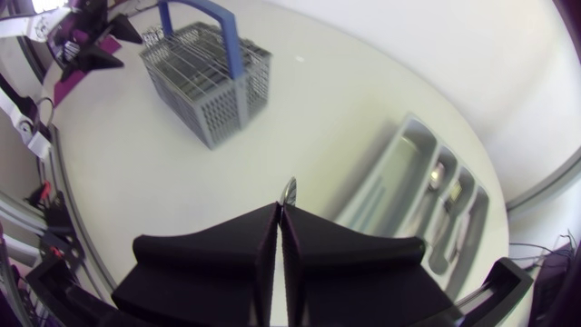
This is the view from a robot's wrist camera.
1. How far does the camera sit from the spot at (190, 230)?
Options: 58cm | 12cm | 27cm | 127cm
27cm
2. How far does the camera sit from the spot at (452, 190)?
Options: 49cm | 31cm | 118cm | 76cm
31cm
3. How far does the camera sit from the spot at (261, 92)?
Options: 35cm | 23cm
35cm
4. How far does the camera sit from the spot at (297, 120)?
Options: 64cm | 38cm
38cm
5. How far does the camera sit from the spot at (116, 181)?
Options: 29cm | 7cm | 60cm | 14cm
29cm
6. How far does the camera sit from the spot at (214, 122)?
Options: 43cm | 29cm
29cm
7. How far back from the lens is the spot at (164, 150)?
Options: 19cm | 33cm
33cm
